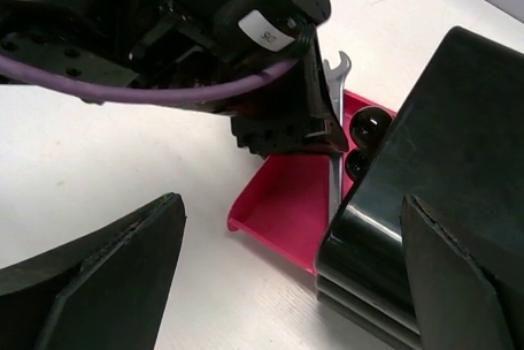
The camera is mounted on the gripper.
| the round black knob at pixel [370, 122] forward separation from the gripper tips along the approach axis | 121 mm |
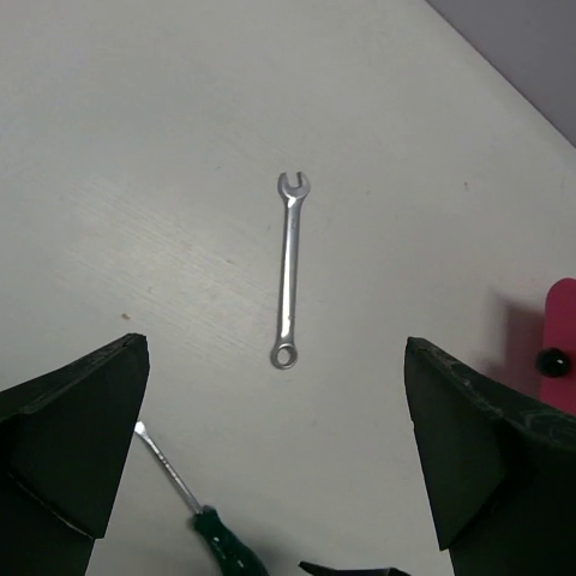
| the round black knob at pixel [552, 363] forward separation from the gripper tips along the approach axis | 161 mm |
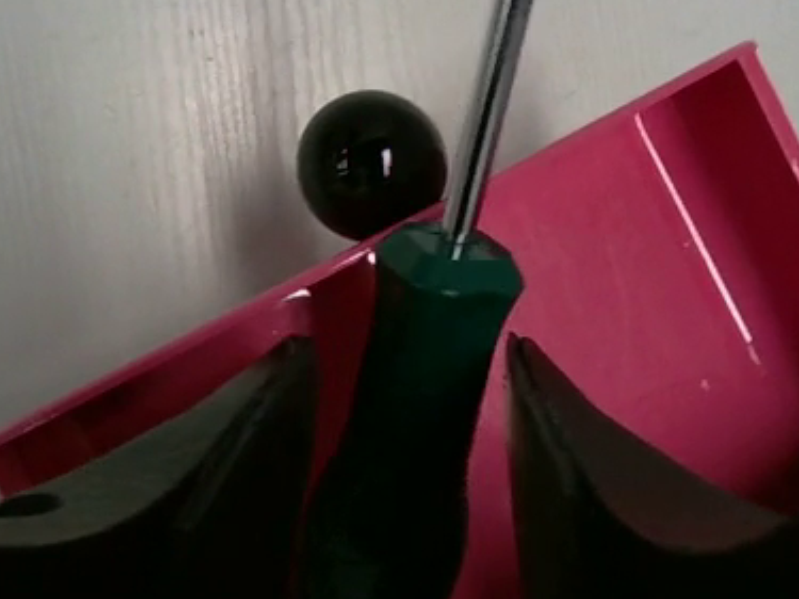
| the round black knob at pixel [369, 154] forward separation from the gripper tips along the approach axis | 35 mm |
